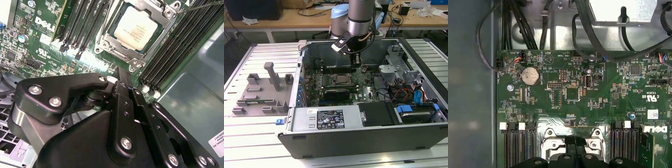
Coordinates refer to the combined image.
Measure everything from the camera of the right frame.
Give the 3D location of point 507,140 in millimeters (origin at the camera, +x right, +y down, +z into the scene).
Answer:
(-62, 66, 207)

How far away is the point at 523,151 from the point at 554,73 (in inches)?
3.91

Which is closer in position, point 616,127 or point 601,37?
point 616,127

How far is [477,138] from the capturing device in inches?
6.59

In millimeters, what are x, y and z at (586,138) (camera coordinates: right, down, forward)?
(31, 63, 204)

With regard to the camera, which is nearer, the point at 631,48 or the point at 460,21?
the point at 460,21

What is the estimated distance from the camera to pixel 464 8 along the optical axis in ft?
0.465

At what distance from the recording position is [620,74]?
0.669 ft

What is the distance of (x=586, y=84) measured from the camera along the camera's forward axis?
193 mm

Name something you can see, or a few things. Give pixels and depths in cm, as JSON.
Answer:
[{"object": "green motherboard", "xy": [601, 89], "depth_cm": 20.5}]

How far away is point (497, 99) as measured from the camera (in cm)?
20.7

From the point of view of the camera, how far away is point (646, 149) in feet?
0.611

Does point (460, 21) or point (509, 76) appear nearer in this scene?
point (460, 21)

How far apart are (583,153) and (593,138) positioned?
88 millimetres

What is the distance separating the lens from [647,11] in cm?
11.9

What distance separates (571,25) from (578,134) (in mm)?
134

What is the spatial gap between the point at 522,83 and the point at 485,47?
5.6cm

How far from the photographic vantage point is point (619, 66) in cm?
20.4
